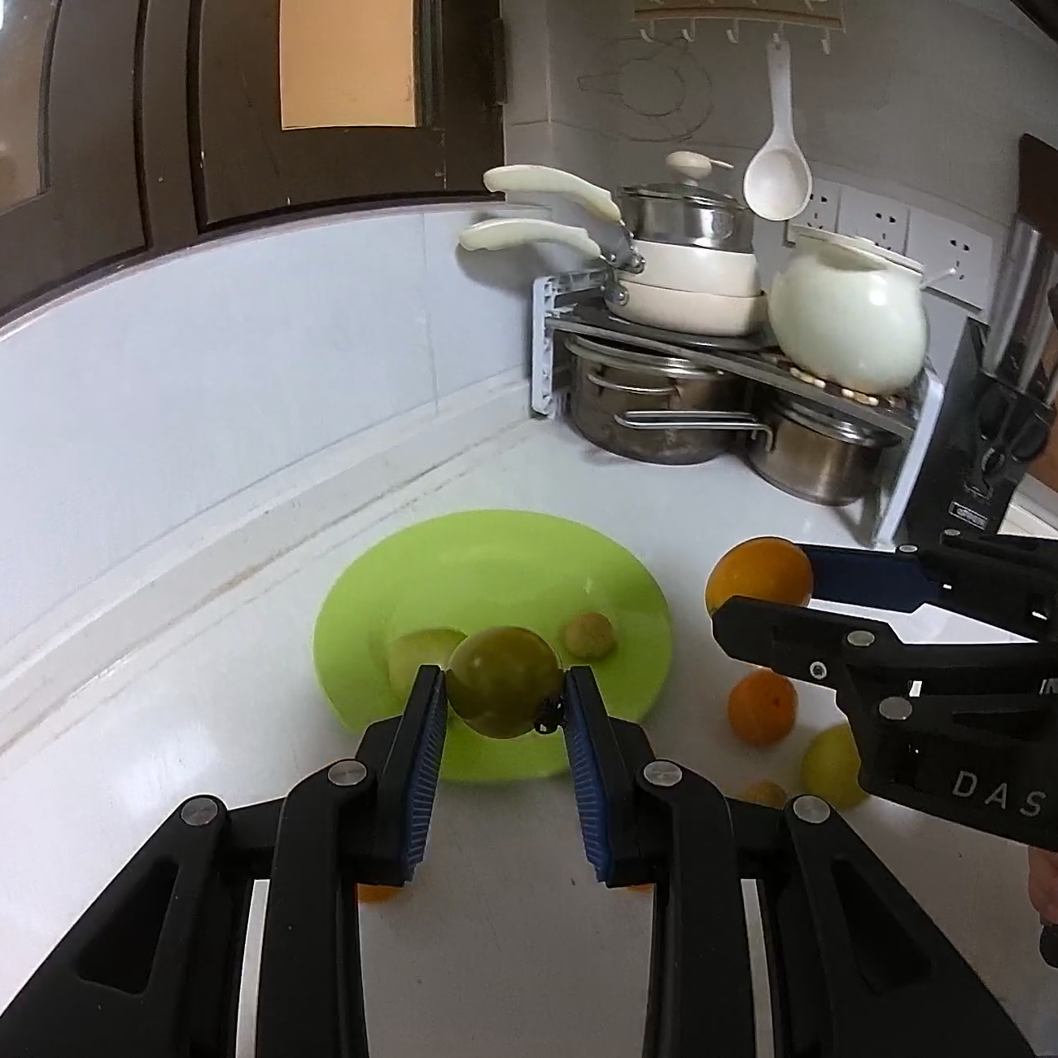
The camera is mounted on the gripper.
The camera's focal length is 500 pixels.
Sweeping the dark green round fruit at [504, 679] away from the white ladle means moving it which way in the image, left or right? left
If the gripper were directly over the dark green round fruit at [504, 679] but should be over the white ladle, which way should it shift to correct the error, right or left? right
